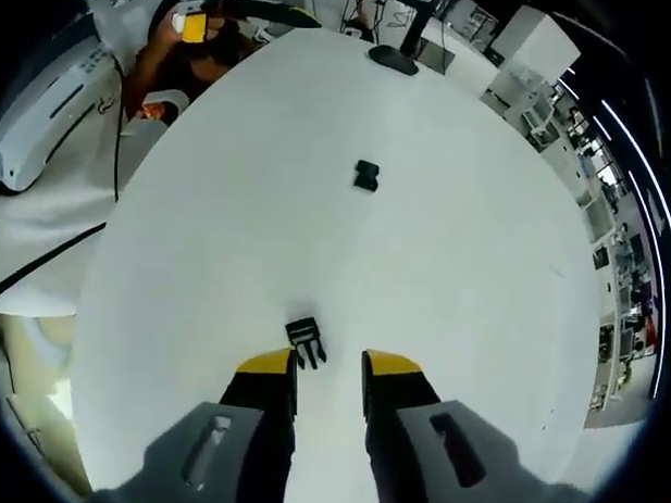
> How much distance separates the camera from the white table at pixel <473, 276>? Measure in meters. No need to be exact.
0.20 m
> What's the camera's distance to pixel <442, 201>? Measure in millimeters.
220 mm
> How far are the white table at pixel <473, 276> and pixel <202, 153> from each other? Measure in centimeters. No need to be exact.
28 cm
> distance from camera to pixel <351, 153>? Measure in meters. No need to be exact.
0.21 m
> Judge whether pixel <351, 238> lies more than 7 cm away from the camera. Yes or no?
yes
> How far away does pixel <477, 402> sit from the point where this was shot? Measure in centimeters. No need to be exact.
16 cm
